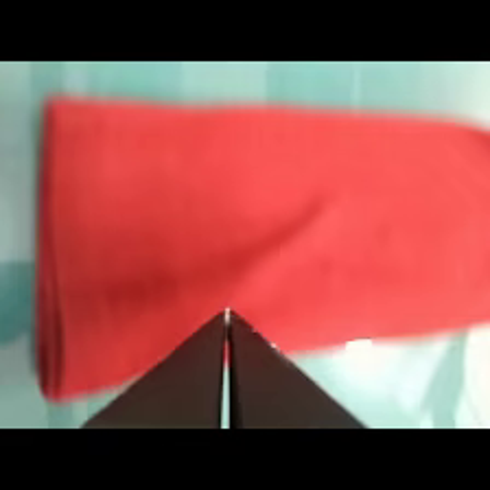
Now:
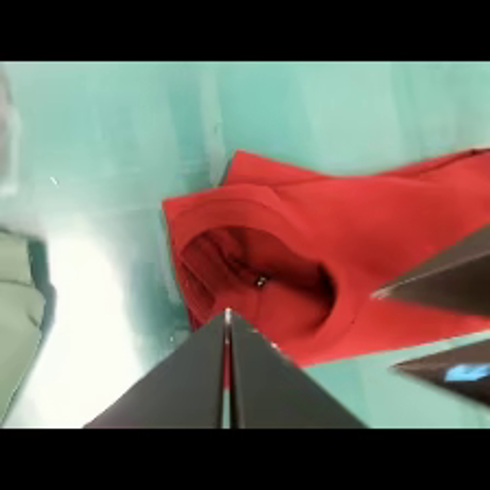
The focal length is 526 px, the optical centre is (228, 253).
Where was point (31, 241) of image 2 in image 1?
out of view
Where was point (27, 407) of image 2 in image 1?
out of view
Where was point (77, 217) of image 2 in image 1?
out of view
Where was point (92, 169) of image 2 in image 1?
out of view
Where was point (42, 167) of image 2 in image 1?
out of view
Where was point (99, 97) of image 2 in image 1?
out of view
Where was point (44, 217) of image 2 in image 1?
out of view
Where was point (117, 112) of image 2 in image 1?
out of view
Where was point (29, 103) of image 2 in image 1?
out of view
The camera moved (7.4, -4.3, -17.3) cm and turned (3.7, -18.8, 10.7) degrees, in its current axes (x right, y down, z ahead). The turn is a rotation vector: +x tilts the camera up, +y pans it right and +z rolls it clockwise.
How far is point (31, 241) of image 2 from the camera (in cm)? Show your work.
Same point in image 1: out of view, so can't triangulate
Estimated depth ≈ 45.9 cm
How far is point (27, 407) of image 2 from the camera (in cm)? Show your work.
Same point in image 1: out of view, so can't triangulate
Estimated depth ≈ 44.2 cm
